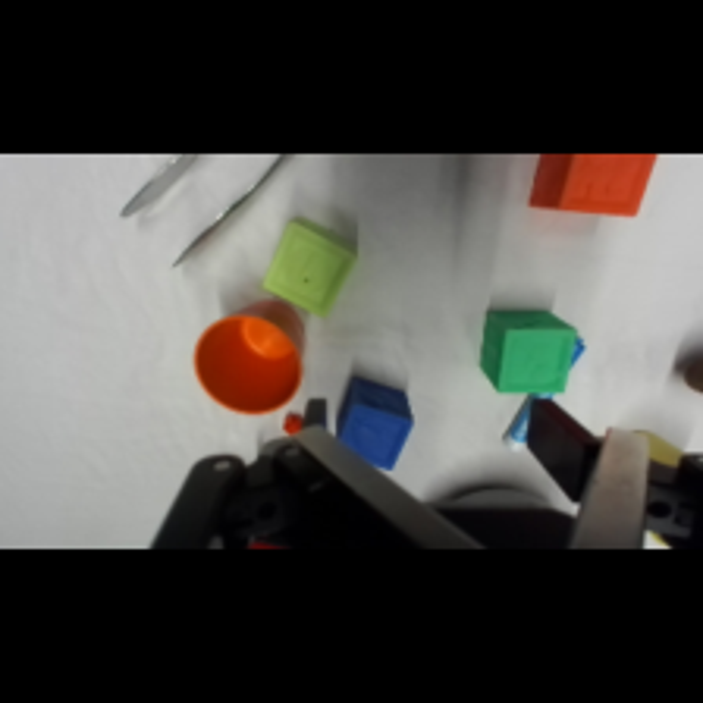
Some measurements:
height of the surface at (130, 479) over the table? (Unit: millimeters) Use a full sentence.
Relative to the table, the height of the surface at (130, 479) is 0 mm.

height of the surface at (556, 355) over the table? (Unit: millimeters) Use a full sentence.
Relative to the table, the height of the surface at (556, 355) is 49 mm.

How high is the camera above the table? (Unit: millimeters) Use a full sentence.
The lens's height over the table is 330 mm.

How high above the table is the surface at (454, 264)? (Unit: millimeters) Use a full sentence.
Measured up from the table, the surface at (454, 264) is at 0 mm.

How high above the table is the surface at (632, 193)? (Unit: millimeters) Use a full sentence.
Measured up from the table, the surface at (632, 193) is at 52 mm.

